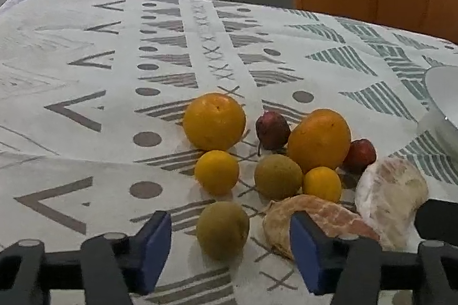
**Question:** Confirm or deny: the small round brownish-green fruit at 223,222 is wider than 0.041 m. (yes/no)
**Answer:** No.

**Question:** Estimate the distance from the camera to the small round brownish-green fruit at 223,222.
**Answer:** Looks like 0.182 m.

